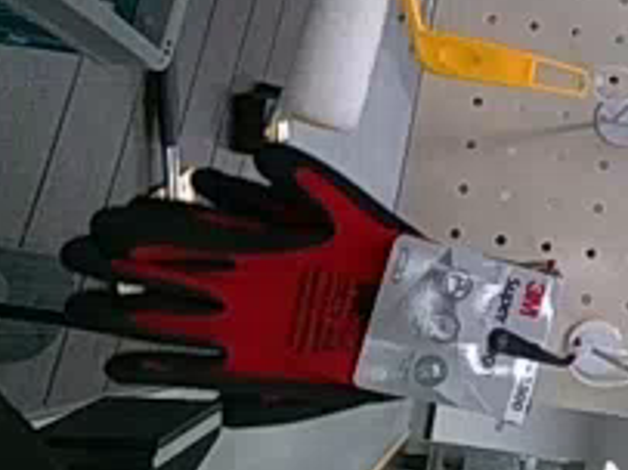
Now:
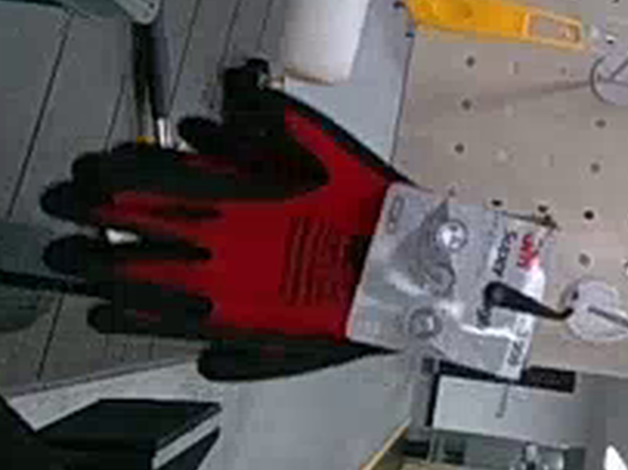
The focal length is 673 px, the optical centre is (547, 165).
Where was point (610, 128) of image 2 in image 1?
[613, 169]
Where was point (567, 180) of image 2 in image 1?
[570, 221]
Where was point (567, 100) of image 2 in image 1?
[570, 141]
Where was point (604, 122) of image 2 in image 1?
[607, 163]
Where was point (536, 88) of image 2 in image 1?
[541, 128]
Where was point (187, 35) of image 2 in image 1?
[196, 62]
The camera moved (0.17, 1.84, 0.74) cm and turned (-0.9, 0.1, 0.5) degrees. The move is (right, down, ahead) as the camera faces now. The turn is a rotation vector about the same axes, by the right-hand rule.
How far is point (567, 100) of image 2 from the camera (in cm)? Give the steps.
Same point in image 1: (570, 141)
Lens distortion: small
Corrected for the turn = (570, 141) rotated by (0.9, -0.1, -0.5) degrees = (569, 130)
Shift in y = 130 - 100 = 30 px
Pixels from centre = 130 - 165 = -35 px
Depth = (focal length × move down - pixels from centre × move ahead) / shift = (673 × 1.84 - (-35) × 0.74) / 30 = (1238.32 - (-25.9)) / 30 = 1264.22 / 30 = 42.1 cm
